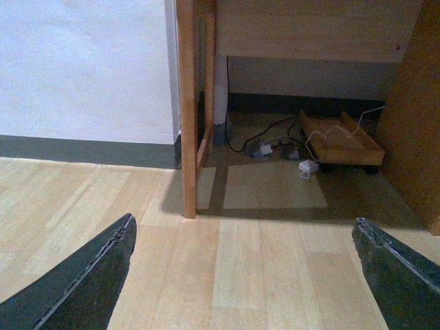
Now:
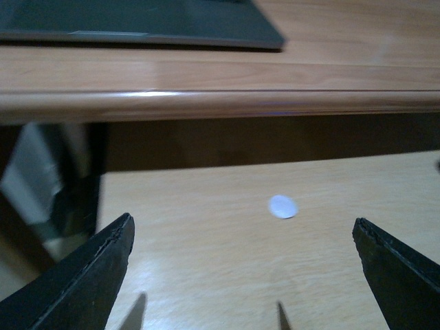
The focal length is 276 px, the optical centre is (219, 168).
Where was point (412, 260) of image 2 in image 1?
on the gripper
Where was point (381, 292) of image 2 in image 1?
on the gripper
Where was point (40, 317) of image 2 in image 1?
on the gripper
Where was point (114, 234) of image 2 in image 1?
on the gripper
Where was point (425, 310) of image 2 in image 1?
on the gripper
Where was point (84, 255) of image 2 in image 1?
on the gripper
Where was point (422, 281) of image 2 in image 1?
on the gripper
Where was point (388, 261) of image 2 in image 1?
on the gripper
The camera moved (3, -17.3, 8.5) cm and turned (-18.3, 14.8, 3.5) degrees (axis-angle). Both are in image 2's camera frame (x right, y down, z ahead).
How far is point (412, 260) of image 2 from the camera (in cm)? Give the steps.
Same point in image 1: it moves with the camera, so can't triangulate
Depth ≈ 7.6 cm
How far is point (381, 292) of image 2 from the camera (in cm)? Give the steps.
Same point in image 1: it moves with the camera, so can't triangulate
Depth ≈ 8.6 cm
